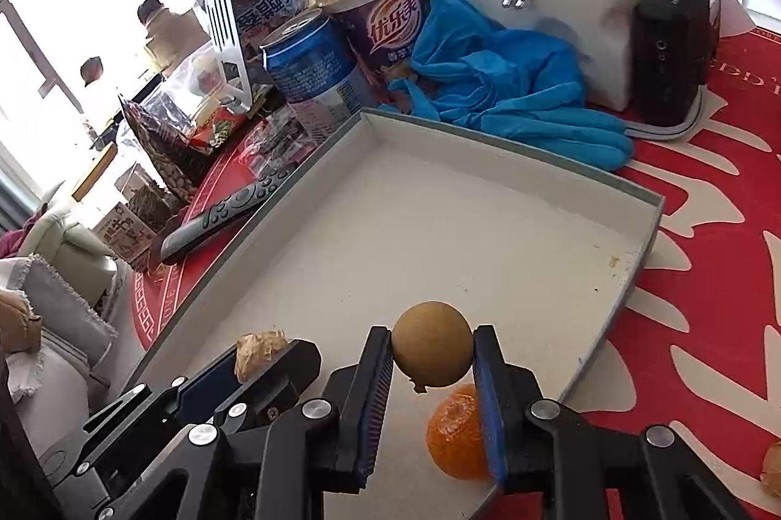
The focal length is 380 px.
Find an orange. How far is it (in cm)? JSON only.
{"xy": [457, 432], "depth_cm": 11.7}
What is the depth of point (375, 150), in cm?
27.5
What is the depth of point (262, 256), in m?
0.24
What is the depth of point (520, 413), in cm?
7.8
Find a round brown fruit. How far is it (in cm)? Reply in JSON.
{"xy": [432, 353], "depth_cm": 10.8}
